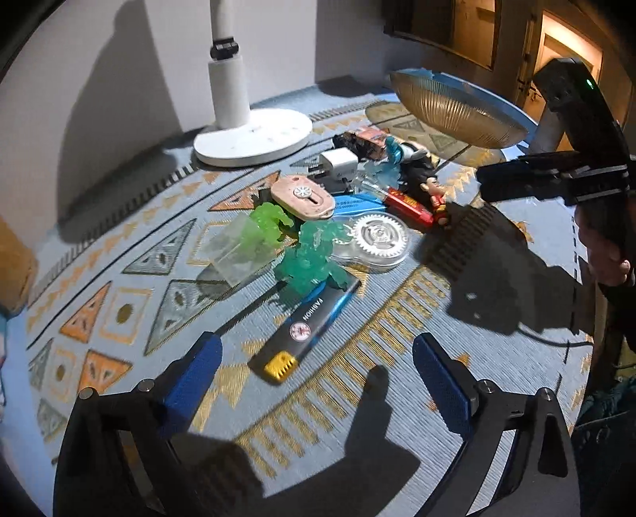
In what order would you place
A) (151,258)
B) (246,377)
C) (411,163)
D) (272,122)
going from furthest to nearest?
(272,122) → (411,163) → (151,258) → (246,377)

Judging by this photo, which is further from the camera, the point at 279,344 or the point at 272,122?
the point at 272,122

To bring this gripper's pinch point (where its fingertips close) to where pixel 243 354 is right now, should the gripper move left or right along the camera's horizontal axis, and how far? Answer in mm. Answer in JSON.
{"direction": "left", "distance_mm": 42}

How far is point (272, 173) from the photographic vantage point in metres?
0.238

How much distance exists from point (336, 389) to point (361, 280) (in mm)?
75

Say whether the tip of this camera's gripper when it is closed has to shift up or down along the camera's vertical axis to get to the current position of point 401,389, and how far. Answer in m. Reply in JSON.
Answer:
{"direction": "down", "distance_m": 0.037}

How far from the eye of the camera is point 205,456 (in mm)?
95

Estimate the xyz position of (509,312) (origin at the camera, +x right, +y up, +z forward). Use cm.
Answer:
(15.5, -3.8, 14.7)

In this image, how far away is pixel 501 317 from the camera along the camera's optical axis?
145 millimetres

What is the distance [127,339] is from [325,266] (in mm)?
153

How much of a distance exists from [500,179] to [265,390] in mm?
203

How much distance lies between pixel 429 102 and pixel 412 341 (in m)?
0.306

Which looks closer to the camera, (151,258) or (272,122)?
(151,258)

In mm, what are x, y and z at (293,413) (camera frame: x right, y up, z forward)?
(-12, -80, 115)

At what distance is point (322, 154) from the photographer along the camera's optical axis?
0.699 ft

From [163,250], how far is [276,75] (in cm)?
35.1

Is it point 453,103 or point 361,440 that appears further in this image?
point 453,103

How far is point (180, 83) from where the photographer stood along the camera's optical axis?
23.3 cm

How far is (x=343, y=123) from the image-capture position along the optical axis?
0.319 m

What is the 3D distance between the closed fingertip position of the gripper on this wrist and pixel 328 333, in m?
0.017

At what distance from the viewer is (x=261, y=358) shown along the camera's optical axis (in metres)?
0.125

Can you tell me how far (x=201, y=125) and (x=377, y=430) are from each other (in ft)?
1.385

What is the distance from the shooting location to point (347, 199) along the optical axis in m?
0.196

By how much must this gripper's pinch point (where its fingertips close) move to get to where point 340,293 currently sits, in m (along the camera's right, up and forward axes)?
(0.016, 0.018, 0.016)

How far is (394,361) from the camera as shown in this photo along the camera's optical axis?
0.132 metres

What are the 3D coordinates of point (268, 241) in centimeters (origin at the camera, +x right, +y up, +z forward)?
(-3.0, 1.5, 15.6)

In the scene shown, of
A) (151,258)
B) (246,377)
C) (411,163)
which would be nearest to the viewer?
(246,377)
